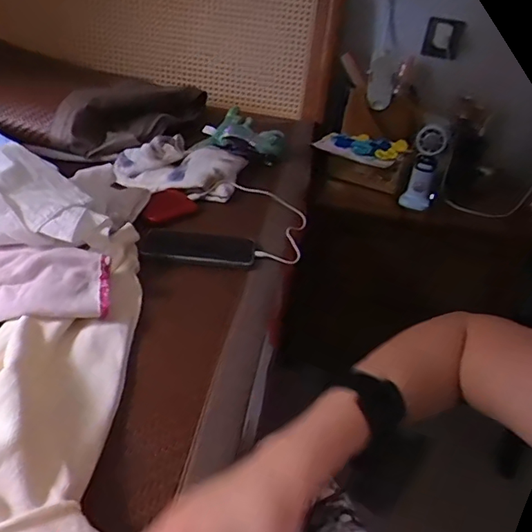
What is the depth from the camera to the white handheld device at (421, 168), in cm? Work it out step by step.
Opposite edges: (436, 124), (412, 210)
Actual size across the line of sight ~ 18.3 cm
Apparent size = sqrt((436 - 412)**2 + (210 - 124)**2) = 89 px
Focal length ~ 510 px
Distance = focal length * actual size / apparent size = 510 * 18.3 / 89 = 104.9 cm
